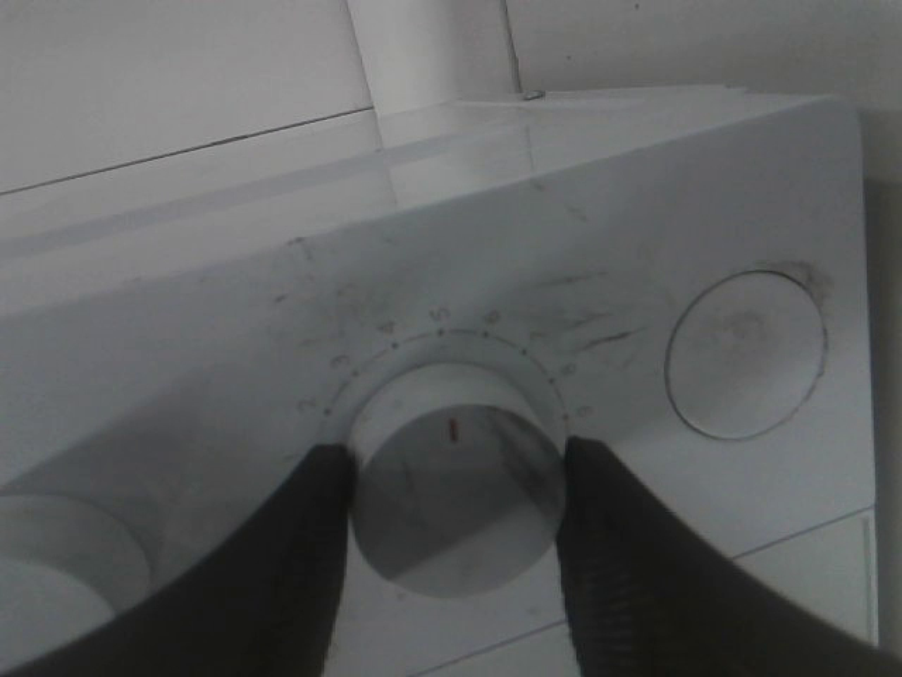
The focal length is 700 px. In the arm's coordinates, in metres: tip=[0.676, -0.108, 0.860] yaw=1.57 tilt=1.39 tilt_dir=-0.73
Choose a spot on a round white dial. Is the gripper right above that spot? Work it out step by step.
Round white dial: pixel (453, 453)
Going straight down, the gripper lands at: (452, 494)
Error right in the image ≈ -0.006 m
Error up in the image ≈ 0.009 m
Image right, in the arm's axes = (cos(yaw), sin(yaw)) = (cos(1.57), sin(1.57)) = (0.001, 1.000)
Image up, in the arm's axes = (-sin(yaw), cos(yaw)) = (-1.000, 0.001)
Move = error right * image right + error up * image up = -0.006 * (0.001, 1.000) + 0.009 * (-1.000, 0.001) = (-0.009, -0.006) m
New position = tip + move = (0.676, -0.108) + (-0.009, -0.006) = (0.667, -0.114) m
Length of the move = sqrt((-0.009)^2 + (-0.006)^2) = 0.011 m
Lined up (within 0.02 m)? 0.011 < 0.02, so yes
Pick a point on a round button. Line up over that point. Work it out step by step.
Round button: pixel (743, 353)
Going straight down, the gripper lands at: (452, 494)
Error right in the image ≈ -0.013 m (as if seen from straight overhead; perspective puts the point's pixel right of the landing spot)
Error up in the image ≈ -0.012 m (as if seen from straight overhead; perspective puts the point's pixel above the landing spot)
Image right, in the arm's axes = (cos(yaw), sin(yaw)) = (cos(1.57), sin(1.57)) = (0.001, 1.000)
Image up, in the arm's axes = (-sin(yaw), cos(yaw)) = (-1.000, 0.001)
Move = error right * image right + error up * image up = -0.013 * (0.001, 1.000) + (-0.012) * (-1.000, 0.001) = (0.012, -0.013) m
New position = tip + move = (0.676, -0.108) + (0.012, -0.013) = (0.688, -0.121) m
Length of the move = sqrt(0.012^2 + (-0.013)^2) = 0.018 m
Lined up already (within 0.02 m)? 0.018 < 0.02, so yes
